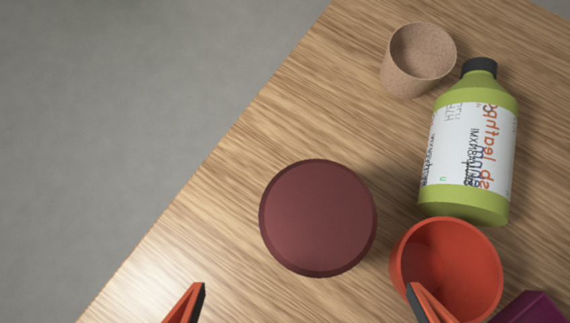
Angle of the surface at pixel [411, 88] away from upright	5 deg
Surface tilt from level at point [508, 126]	27 deg
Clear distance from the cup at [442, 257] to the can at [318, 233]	2.7 cm
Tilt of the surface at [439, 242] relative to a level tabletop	76 deg
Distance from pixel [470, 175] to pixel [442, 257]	8.3 cm
